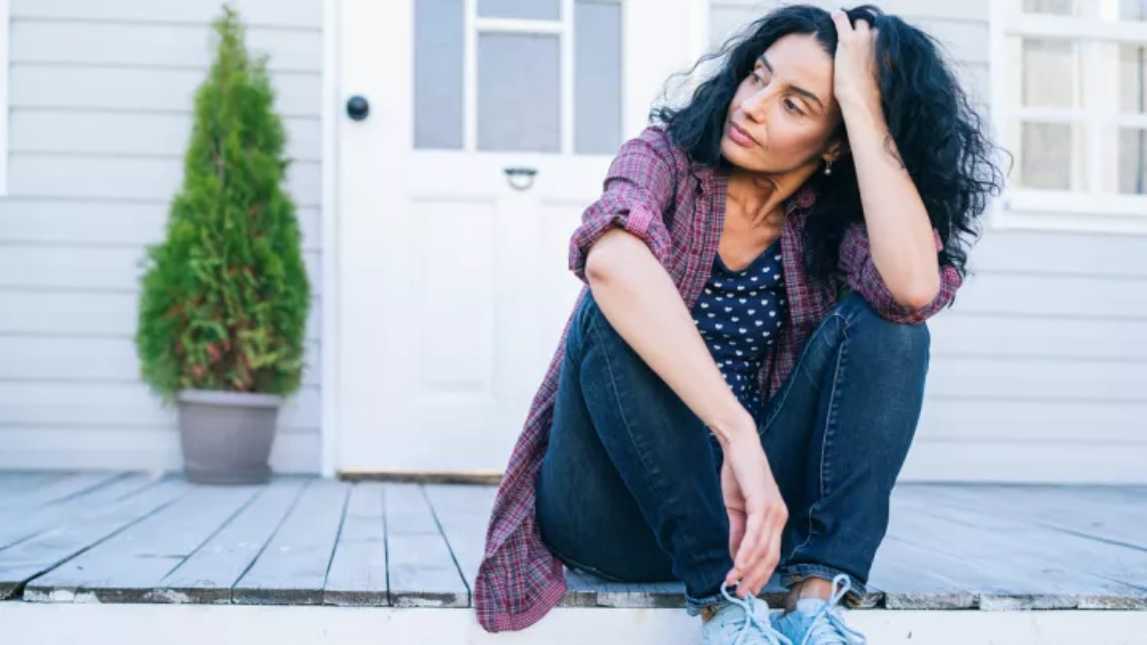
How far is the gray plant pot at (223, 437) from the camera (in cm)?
281.8
